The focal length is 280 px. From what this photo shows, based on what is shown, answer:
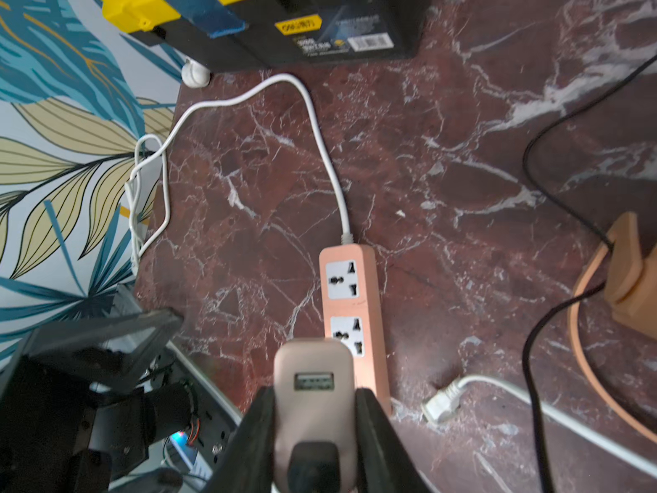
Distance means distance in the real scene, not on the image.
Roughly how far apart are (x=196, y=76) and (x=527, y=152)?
1.498 ft

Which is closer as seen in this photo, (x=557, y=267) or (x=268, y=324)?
(x=557, y=267)

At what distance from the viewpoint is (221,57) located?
1.220 ft

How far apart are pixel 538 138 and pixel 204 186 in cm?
42.7

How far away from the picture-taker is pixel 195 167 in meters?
0.465

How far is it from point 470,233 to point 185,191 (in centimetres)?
44.1

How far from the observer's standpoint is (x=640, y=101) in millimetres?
203

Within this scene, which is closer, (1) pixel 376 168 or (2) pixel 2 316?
(1) pixel 376 168

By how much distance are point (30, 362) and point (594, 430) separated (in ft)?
1.181

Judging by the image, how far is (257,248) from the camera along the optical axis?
0.381 metres

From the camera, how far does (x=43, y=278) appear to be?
47.7cm

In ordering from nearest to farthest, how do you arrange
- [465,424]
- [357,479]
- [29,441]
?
1. [357,479]
2. [29,441]
3. [465,424]

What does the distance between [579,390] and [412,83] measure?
0.895 feet

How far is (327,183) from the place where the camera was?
329mm

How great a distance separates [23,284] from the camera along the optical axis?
458 mm

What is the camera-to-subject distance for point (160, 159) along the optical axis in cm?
53.5

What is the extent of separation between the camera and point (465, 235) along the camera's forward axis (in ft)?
0.831

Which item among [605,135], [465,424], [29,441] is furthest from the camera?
[465,424]

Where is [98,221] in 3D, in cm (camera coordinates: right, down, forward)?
(-44.0, -4.5, 51.9)

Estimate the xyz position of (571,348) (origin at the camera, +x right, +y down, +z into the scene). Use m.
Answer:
(0.174, 0.068, 0.215)

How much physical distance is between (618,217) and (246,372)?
39.7 centimetres

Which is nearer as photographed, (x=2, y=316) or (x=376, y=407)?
(x=376, y=407)

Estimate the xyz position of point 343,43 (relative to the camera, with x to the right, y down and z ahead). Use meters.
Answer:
(0.014, -0.187, 0.276)
